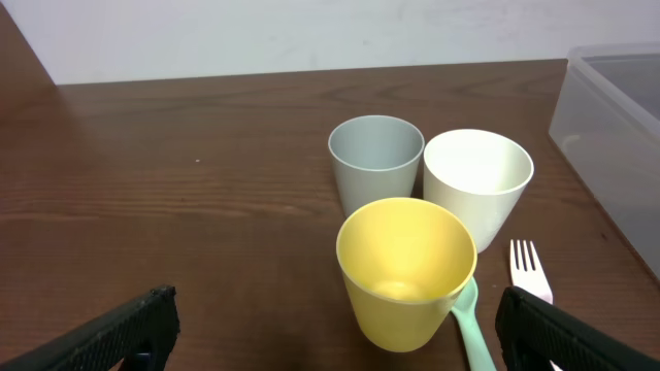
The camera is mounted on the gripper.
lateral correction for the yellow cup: right
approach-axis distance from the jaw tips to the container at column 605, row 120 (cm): 22.1
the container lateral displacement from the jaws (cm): 24.4 right
